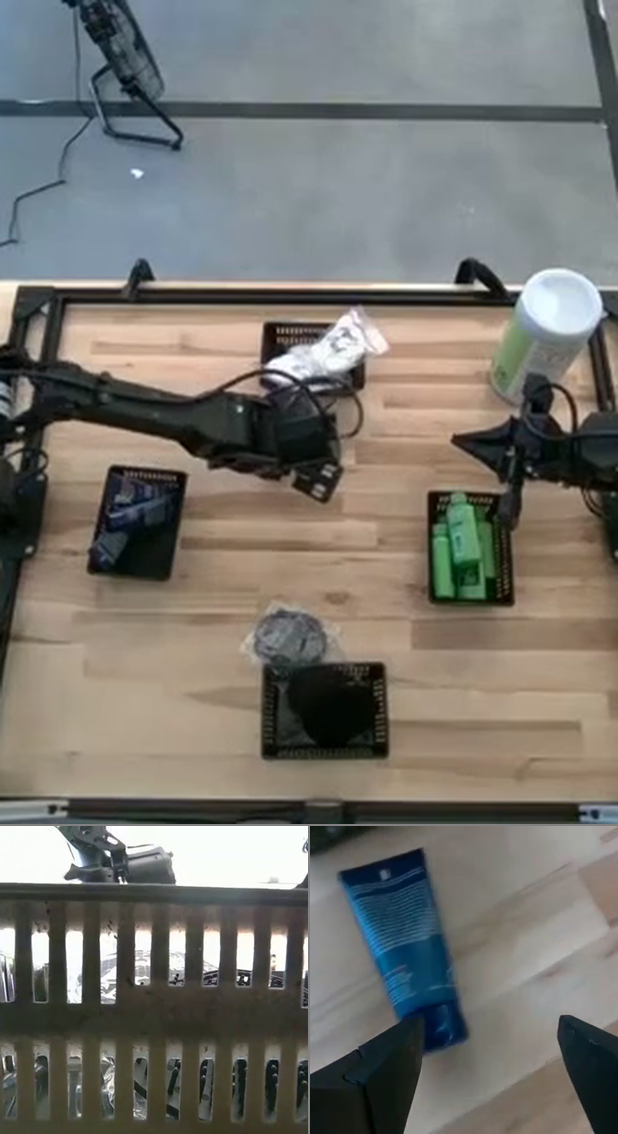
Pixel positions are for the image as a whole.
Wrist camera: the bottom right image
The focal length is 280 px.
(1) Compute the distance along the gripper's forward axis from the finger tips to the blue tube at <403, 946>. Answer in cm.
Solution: ~3.1 cm
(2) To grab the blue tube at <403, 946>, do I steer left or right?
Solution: Left
